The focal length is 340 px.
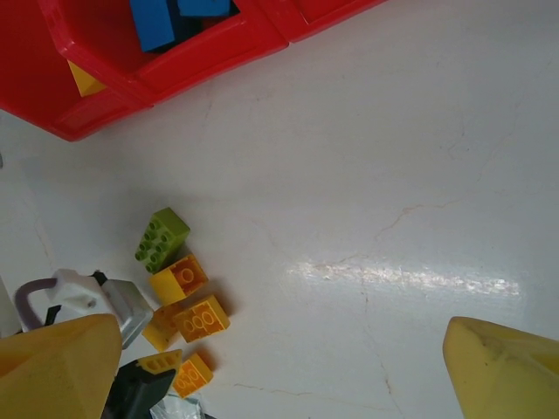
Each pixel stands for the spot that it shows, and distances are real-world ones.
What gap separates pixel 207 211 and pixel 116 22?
15.4 centimetres

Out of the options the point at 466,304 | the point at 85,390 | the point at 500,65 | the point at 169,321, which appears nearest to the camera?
the point at 85,390

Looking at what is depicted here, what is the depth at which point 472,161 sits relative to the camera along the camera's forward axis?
18.9 cm

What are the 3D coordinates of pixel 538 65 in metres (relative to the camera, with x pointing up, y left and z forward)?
(0.069, -0.124, 0.162)

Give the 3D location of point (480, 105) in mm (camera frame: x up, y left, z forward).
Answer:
(55, -106, 178)

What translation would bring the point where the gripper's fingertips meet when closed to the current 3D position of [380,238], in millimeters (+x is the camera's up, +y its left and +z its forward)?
(14, -67, 136)

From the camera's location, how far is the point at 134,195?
345 mm

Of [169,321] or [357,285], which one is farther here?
[169,321]

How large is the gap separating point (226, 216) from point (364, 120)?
0.140 meters

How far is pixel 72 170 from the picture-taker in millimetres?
385

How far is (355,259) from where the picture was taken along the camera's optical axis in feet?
0.800

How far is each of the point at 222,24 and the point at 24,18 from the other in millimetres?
222

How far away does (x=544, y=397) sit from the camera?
0.061 m

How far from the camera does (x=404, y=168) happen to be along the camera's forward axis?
207mm

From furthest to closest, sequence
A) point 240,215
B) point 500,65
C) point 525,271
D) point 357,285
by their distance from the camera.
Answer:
point 240,215 > point 357,285 > point 525,271 > point 500,65

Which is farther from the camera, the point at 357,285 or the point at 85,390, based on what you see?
the point at 357,285

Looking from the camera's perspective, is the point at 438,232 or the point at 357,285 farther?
the point at 357,285

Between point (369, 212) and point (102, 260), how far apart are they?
33.7 centimetres

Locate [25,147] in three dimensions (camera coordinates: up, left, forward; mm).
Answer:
(77, 312, 421)

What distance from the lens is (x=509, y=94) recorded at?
171 mm

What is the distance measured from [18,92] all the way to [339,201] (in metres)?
0.279

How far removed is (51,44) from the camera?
12.06 inches

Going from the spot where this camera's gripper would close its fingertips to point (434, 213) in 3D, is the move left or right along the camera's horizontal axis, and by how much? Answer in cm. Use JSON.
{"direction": "right", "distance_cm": 9.4}

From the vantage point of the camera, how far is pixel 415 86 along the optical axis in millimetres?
191

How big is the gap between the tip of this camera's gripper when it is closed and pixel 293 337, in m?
0.219

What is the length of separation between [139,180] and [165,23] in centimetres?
16.0

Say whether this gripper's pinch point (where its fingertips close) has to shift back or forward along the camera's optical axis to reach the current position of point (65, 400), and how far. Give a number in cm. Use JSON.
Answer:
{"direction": "back", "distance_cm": 2.2}
